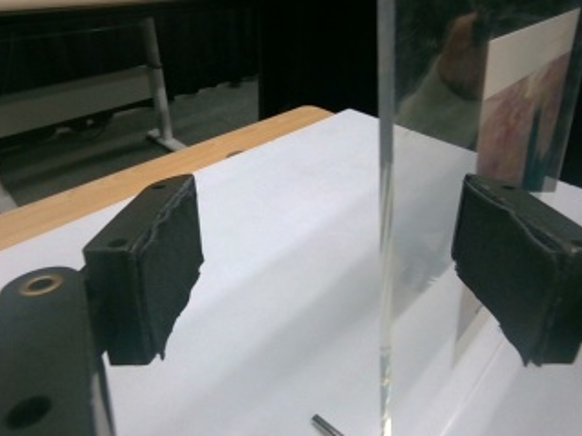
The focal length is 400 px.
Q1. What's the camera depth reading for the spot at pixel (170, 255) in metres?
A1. 0.087 metres

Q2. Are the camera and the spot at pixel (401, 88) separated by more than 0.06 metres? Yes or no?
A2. Yes

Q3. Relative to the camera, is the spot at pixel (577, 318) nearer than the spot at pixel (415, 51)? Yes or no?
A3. Yes

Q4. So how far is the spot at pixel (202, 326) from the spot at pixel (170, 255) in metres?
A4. 0.258 metres

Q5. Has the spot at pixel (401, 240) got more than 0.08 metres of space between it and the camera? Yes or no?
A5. Yes

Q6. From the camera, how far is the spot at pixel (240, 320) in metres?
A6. 0.333 metres

